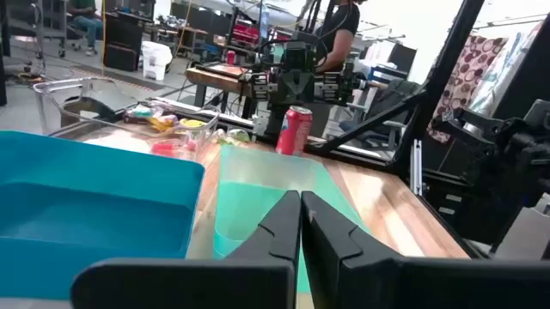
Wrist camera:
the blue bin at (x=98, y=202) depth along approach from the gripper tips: 22.4 cm
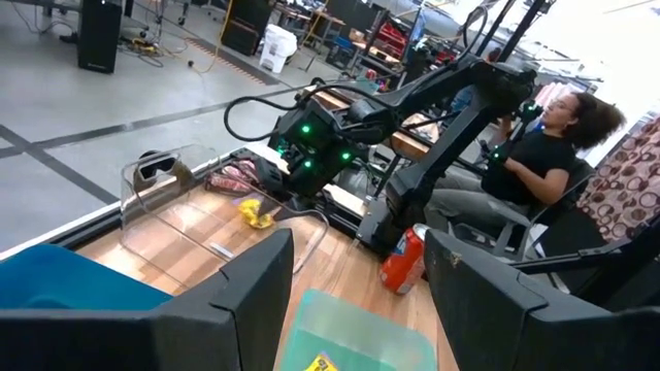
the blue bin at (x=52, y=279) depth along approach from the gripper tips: 18.9 cm
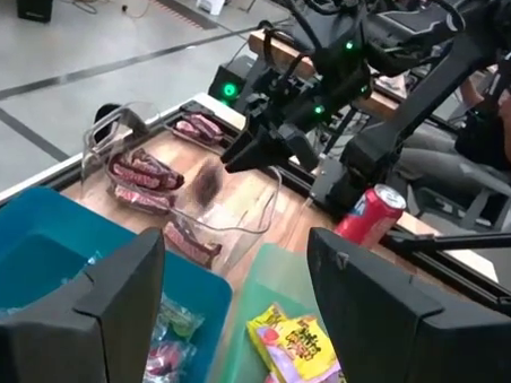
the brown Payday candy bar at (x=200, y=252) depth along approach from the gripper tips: 34.1 cm
